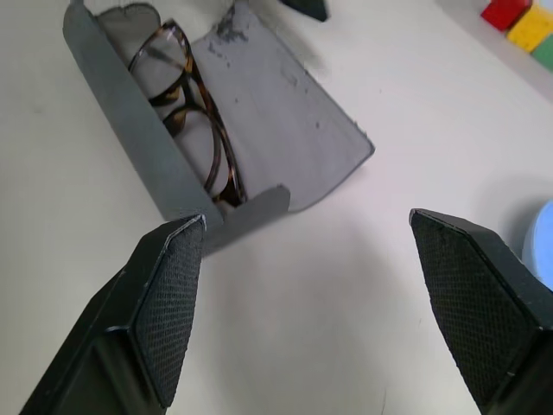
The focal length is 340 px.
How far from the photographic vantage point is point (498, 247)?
69 mm

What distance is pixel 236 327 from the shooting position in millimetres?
153

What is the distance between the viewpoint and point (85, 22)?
7.19 inches

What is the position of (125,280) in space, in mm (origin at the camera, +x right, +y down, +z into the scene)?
(-28, 14, 64)

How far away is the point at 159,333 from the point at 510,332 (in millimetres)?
64

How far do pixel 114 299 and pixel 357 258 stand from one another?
0.494 feet

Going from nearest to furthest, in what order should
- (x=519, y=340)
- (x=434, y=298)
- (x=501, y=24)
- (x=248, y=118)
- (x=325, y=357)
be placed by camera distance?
(x=519, y=340) < (x=434, y=298) < (x=325, y=357) < (x=248, y=118) < (x=501, y=24)

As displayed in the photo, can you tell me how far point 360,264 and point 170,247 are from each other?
0.137 metres

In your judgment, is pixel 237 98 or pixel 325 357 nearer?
pixel 325 357

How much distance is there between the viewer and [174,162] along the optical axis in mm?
159

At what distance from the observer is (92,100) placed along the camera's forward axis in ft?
0.650

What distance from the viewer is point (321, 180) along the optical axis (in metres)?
0.209

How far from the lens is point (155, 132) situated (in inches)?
6.48

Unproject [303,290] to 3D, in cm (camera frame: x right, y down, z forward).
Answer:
(1.6, 4.2, 17.3)

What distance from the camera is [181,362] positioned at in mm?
78

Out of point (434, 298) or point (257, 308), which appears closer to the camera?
point (434, 298)

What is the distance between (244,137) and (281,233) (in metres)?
0.066

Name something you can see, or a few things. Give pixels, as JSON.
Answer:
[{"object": "thin brown-framed glasses", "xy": [196, 130]}]
